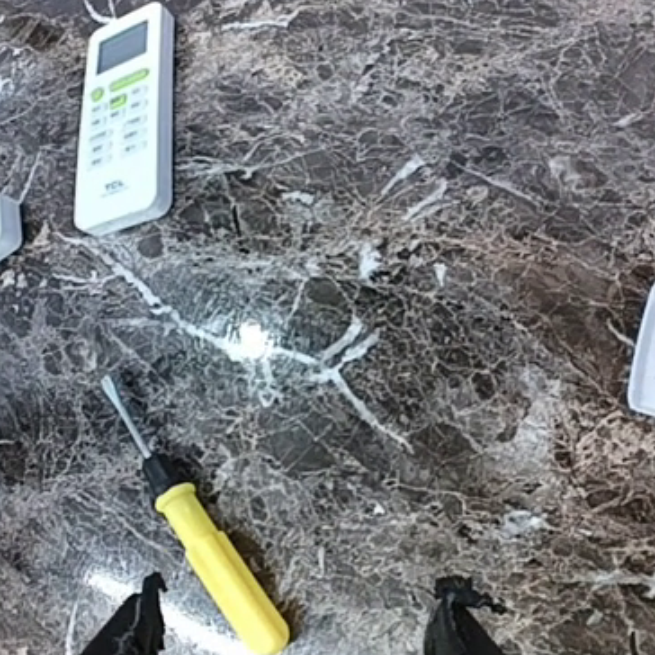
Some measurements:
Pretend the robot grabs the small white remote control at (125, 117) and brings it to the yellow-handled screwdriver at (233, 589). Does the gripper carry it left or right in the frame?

right

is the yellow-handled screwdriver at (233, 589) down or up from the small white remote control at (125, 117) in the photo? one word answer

down

